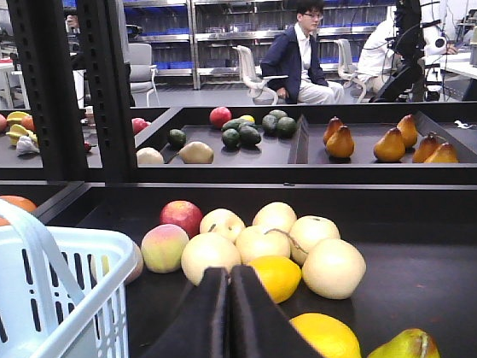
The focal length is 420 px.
- Does the basket handle sit on the left-hand side of the gripper in this picture? (yes/no)
- Yes.
- how far ahead along the gripper direction is the basket handle
Use a full sentence.
- The approach-axis offset between the TCP and the basket handle is 6.5 in.
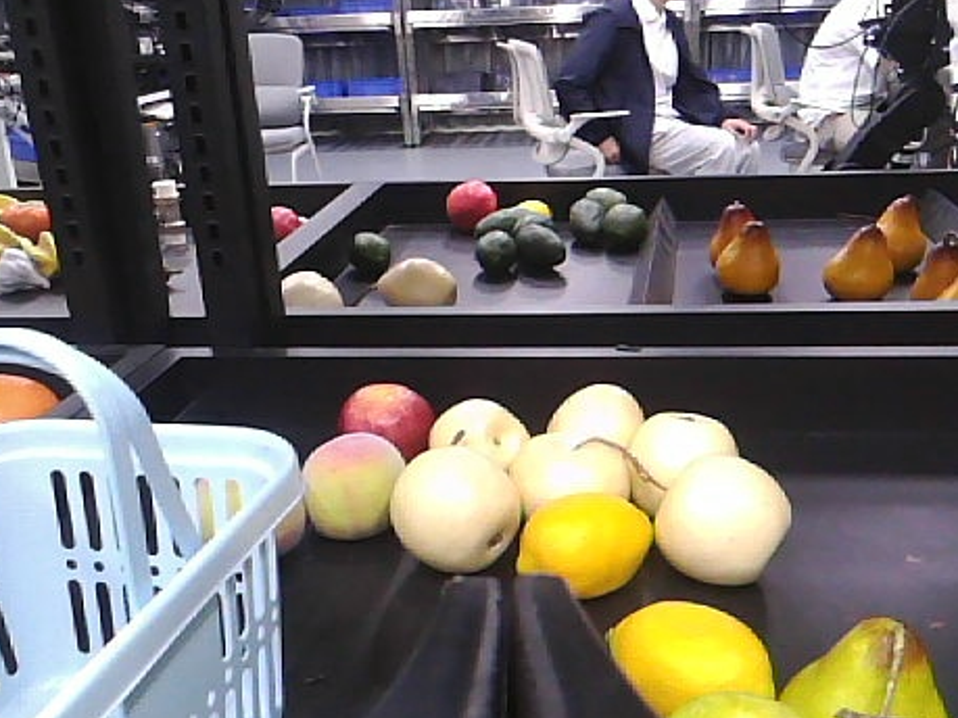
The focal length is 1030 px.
- Does the basket handle sit on the left-hand side of the gripper in this picture? (yes/no)
- Yes.
- how far ahead along the gripper direction is the basket handle
Use a full sentence.
- The approach-axis offset between the TCP and the basket handle is 9.5 in.
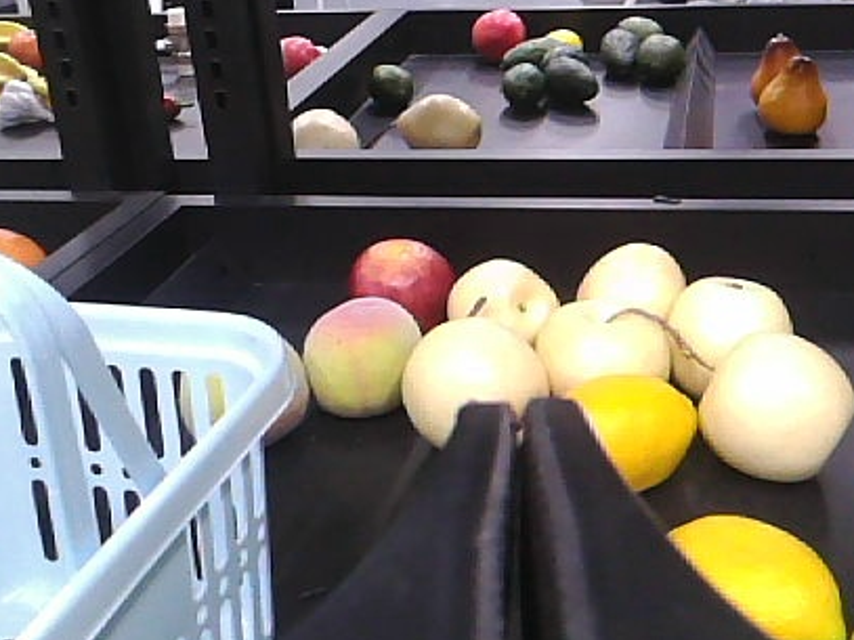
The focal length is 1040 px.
- Does the basket handle sit on the left-hand side of the gripper in this picture? (yes/no)
- Yes.
- how far ahead along the gripper direction is the basket handle
Use a full sentence.
- The approach-axis offset between the TCP and the basket handle is 6.4 in.
